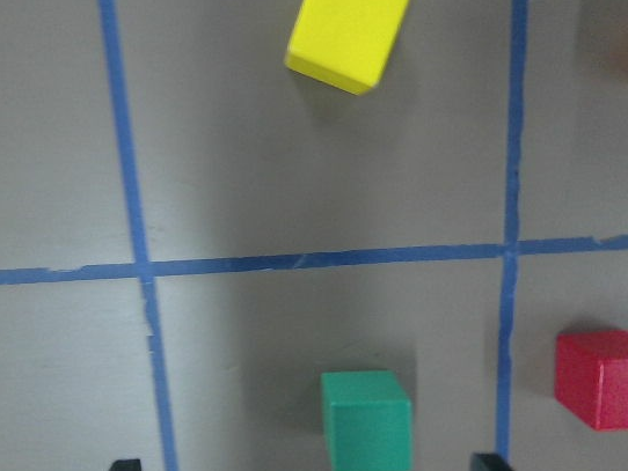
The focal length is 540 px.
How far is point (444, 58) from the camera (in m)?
0.363
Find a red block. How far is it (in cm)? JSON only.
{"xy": [590, 358], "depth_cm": 36.6}
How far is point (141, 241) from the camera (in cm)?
39.2
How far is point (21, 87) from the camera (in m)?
0.371
